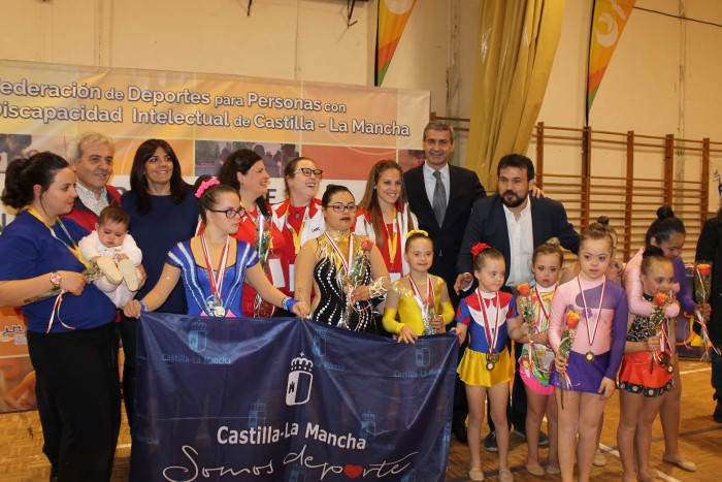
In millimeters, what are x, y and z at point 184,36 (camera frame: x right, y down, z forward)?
(-1758, -2029, 6066)

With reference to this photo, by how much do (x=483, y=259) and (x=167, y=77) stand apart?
3361 millimetres

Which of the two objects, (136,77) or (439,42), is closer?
(136,77)

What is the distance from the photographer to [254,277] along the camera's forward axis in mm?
3180

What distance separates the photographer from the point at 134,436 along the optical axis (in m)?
2.89

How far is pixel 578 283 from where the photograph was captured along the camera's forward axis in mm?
3242

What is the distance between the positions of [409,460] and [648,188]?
715 centimetres

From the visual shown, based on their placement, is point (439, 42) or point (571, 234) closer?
point (571, 234)

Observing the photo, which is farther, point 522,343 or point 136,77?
point 136,77

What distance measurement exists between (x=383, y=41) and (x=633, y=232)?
4.74 meters

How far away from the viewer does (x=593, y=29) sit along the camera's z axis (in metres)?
7.99

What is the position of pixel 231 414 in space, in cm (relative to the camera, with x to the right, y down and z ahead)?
(-62, 83, 291)

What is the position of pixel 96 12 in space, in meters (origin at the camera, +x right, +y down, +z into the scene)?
(-2.49, -2.14, 5.73)

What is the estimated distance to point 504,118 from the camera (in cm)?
670

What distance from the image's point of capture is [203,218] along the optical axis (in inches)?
125

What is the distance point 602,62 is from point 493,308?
5841 mm

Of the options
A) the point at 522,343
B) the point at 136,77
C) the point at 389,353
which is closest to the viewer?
the point at 389,353

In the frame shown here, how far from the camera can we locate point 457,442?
4.21 m

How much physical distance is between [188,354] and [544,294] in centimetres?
199

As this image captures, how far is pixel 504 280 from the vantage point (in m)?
3.76

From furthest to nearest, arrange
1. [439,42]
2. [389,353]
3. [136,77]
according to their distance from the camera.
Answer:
[439,42] → [136,77] → [389,353]

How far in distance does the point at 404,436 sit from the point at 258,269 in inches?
44.7

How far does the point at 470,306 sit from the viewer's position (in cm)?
355
